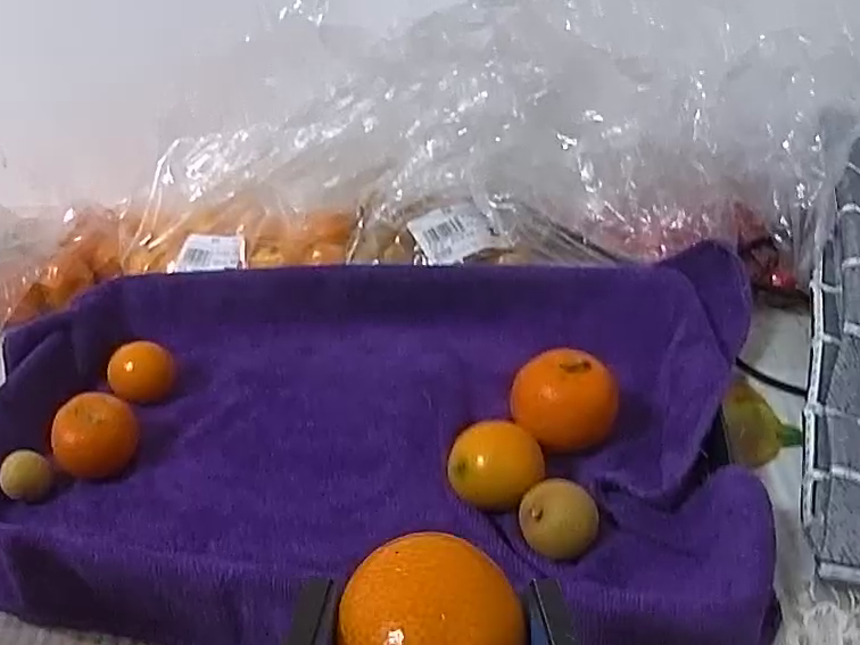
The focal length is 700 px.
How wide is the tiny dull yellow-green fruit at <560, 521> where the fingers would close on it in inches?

Somewhere near 1.1 in.

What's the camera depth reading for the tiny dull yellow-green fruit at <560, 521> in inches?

The tiny dull yellow-green fruit at <560, 521> sits about 8.8 in away.

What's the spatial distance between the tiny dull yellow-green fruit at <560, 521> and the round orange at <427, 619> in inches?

I'd say 5.2 in.

